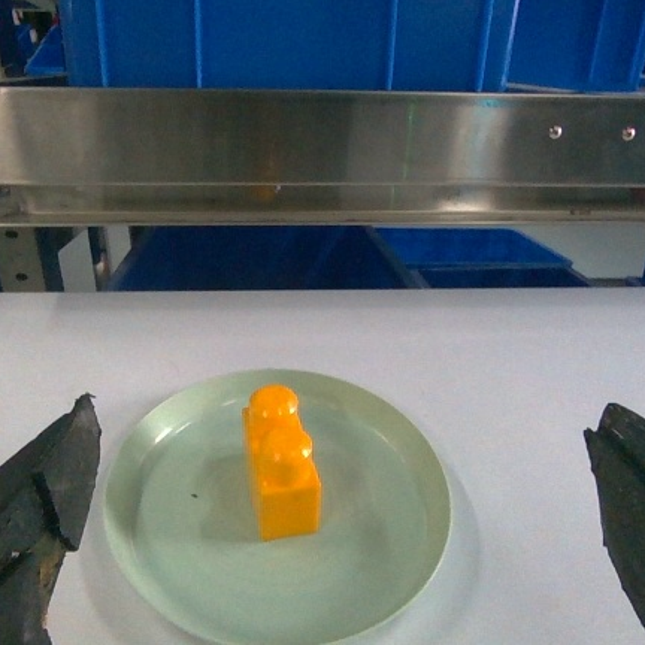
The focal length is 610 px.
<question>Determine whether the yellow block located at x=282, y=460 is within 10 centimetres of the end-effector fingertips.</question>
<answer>No</answer>
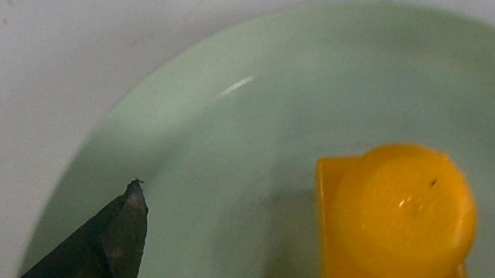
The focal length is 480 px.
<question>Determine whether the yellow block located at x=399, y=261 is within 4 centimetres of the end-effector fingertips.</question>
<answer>Yes</answer>
